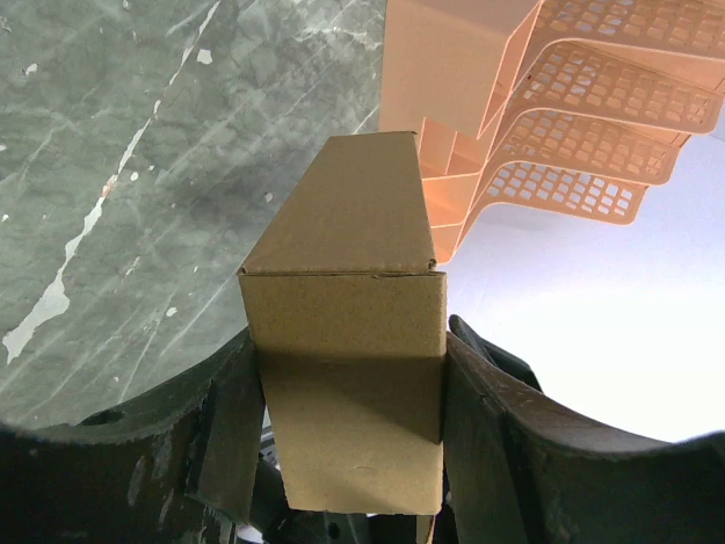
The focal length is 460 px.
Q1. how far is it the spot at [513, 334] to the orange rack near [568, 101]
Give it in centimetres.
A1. 38.5

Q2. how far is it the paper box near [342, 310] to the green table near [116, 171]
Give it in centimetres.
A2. 13.0

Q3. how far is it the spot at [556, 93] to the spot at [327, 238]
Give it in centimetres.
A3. 49.0

